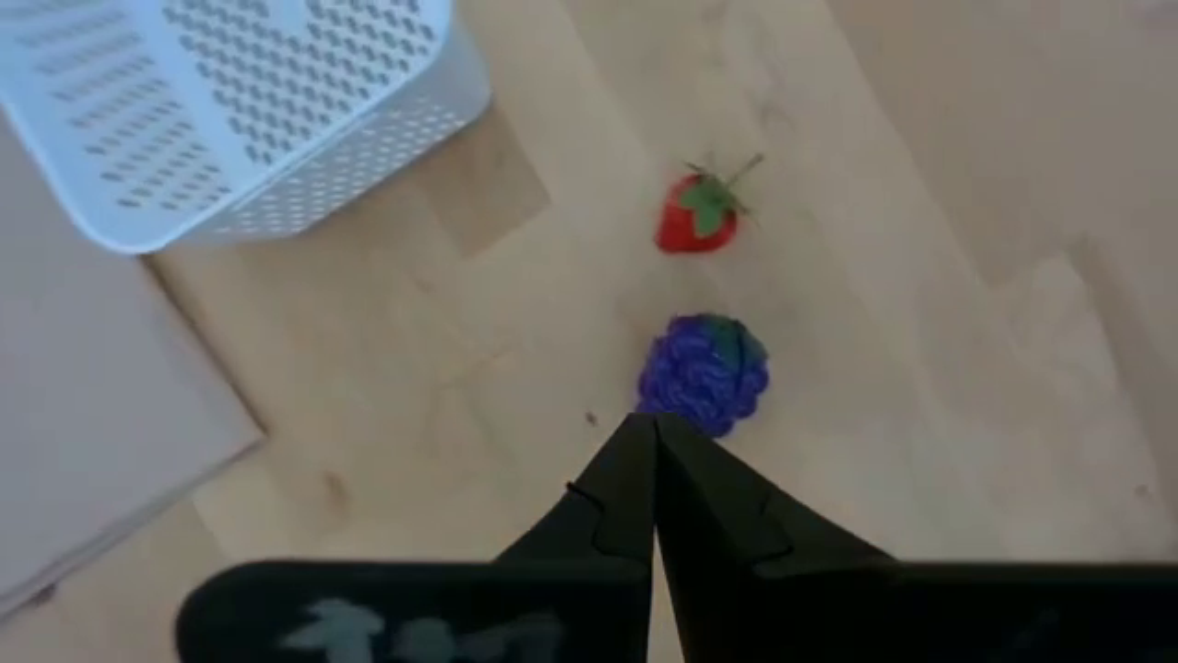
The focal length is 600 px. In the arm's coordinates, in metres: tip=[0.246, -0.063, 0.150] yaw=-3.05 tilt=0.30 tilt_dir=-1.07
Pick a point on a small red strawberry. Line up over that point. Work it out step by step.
Small red strawberry: pixel (705, 209)
Where the gripper would land: (660, 351)
Offset right in the picture ≈ 0.019 m
Offset up in the picture ≈ 0.060 m
Picture right, in the arm's axes = (cos(yaw), sin(yaw)) = (cos(-3.05), sin(-3.05)) = (-0.996, -0.091)
Picture up, in the arm's axes = (-sin(yaw), cos(yaw)) = (0.091, -0.996)
Move = offset right × picture right + offset up × picture up = 0.019 × (-0.996, -0.091) + 0.060 × (0.091, -0.996) = (-0.013, -0.061) m
New position = tip + move = (0.246, -0.063) + (-0.013, -0.061) = (0.233, -0.124) m
Distance to move = √((-0.013)² + (-0.061)²) = 0.062 m
Already lined up (within 0.02 m)? 0.062 ≥ 0.02, so no
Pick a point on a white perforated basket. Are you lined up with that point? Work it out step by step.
White perforated basket: pixel (214, 116)
Where the gripper would land: (660, 351)
Offset right in the picture ≈ -0.203 m
Offset up in the picture ≈ 0.104 m
Picture right, in the arm's axes = (cos(yaw), sin(yaw)) = (cos(-3.05), sin(-3.05)) = (-0.996, -0.091)
Picture up, in the arm's axes = (-sin(yaw), cos(yaw)) = (0.091, -0.996)
Move = offset right × picture right + offset up × picture up = -0.203 × (-0.996, -0.091) + 0.104 × (0.091, -0.996) = (0.212, -0.085) m
New position = tip + move = (0.246, -0.063) + (0.212, -0.085) = (0.458, -0.148) m
Distance to move = √(0.212² + (-0.085)²) = 0.228 m
Lined up (within 0.02 m)? 0.228 ≥ 0.02, so no
